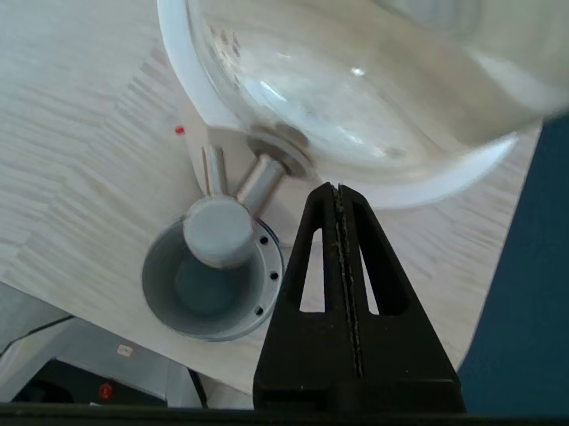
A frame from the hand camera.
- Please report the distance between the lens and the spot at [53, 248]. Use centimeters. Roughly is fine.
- The range from the camera to the spot at [53, 248] is 37 cm.
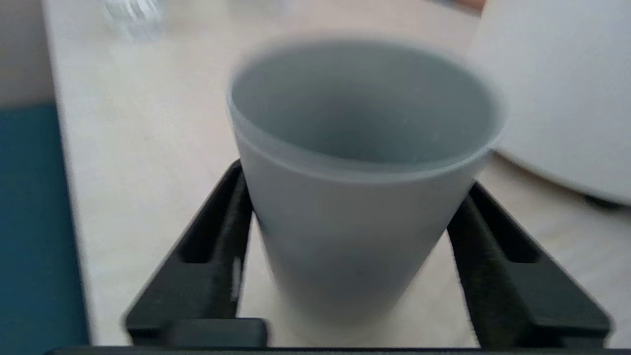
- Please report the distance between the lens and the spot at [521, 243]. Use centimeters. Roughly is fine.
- The range from the camera to the spot at [521, 243] is 9 cm.
